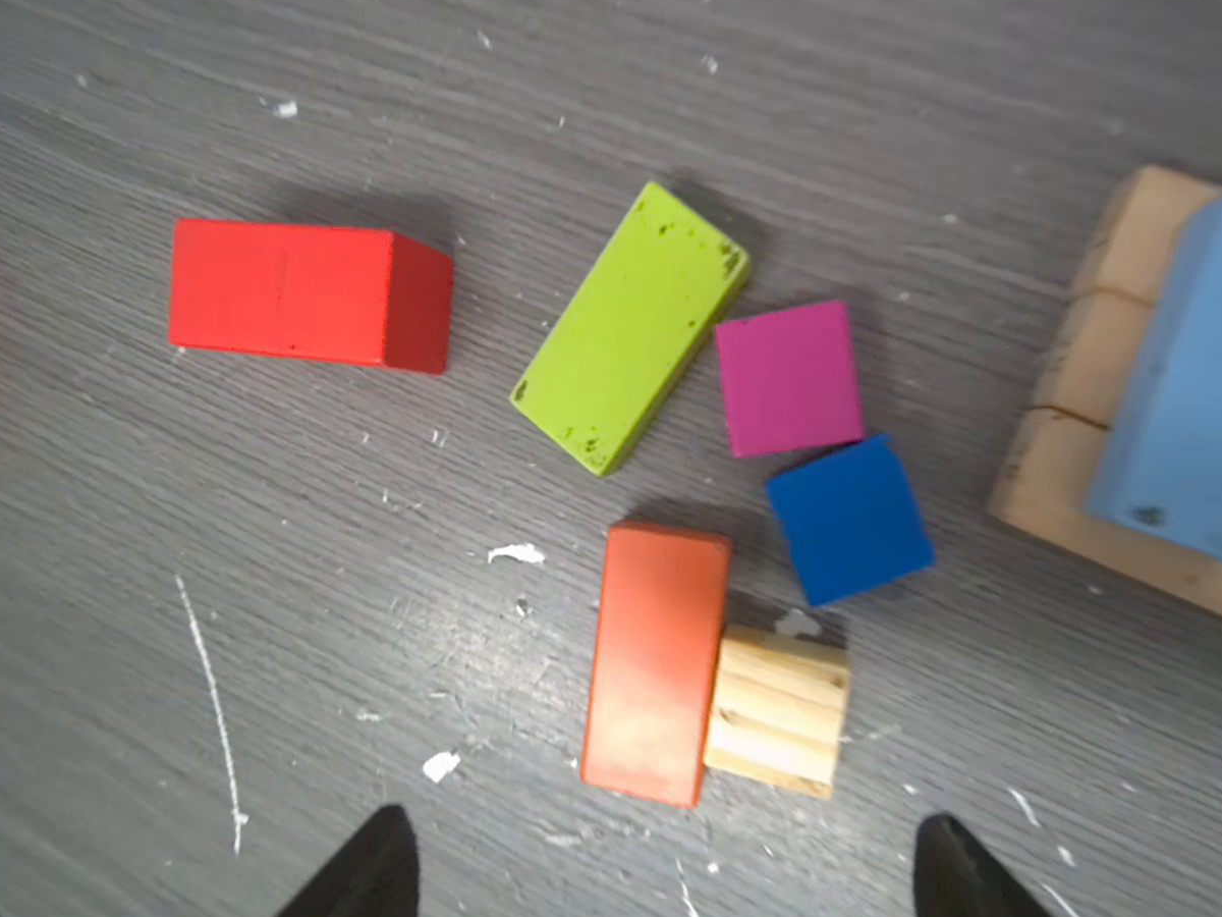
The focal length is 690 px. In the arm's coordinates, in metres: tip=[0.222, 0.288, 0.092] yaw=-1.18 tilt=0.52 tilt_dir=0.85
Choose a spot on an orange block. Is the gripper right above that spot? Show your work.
Orange block: at (663, 592)
Where the gripper would land: (737, 682)
Gap right in the image ≈ -0.017 m
Gap up in the image ≈ 0.020 m
Image right, in the arm's axes = (cos(yaw), sin(yaw)) = (cos(-1.18), sin(-1.18)) = (0.381, -0.925)
Image up, in the arm's axes = (-sin(yaw), cos(yaw)) = (0.925, 0.381)
Move = gap right × image right + gap up × image up = -0.017 × (0.381, -0.925) + 0.020 × (0.925, 0.381) = (0.012, 0.023) m
New position = tip + move = (0.222, 0.288) + (0.012, 0.023) = (0.234, 0.311) m
Length of the move = √(0.012² + 0.023²) = 0.026 m
Lined up (within 0.02 m)? 0.026 ≥ 0.02, so no
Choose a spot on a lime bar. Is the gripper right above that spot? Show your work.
Lime bar: at (670, 269)
Where the gripper would land: (737, 682)
Gap right in the image ≈ -0.015 m
Gap up in the image ≈ 0.090 m
Image right, in the arm's axes = (cos(yaw), sin(yaw)) = (cos(-1.18), sin(-1.18)) = (0.381, -0.925)
Image up, in the arm's axes = (-sin(yaw), cos(yaw)) = (0.925, 0.381)
Move = gap right × image right + gap up × image up = -0.015 × (0.381, -0.925) + 0.090 × (0.925, 0.381) = (0.078, 0.048) m
New position = tip + move = (0.222, 0.288) + (0.078, 0.048) = (0.300, 0.336) m
Length of the move = √(0.078² + 0.048²) = 0.092 m
Lined up (within 0.02 m)? 0.092 ≥ 0.02, so no
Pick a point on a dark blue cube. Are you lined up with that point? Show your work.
Dark blue cube: at (846, 507)
Where the gripper would land: (737, 682)
Gap right in the image ≈ 0.025 m
Gap up in the image ≈ 0.039 m
Image right, in the arm's axes = (cos(yaw), sin(yaw)) = (cos(-1.18), sin(-1.18)) = (0.381, -0.925)
Image up, in the arm's axes = (-sin(yaw), cos(yaw)) = (0.925, 0.381)
Move = gap right × image right + gap up × image up = 0.025 × (0.381, -0.925) + 0.039 × (0.925, 0.381) = (0.046, -0.008) m
New position = tip + move = (0.222, 0.288) + (0.046, -0.008) = (0.268, 0.280) m
Length of the move = √(0.046² + (-0.008)²) = 0.047 m
Lined up (within 0.02 m)? 0.047 ≥ 0.02, so no
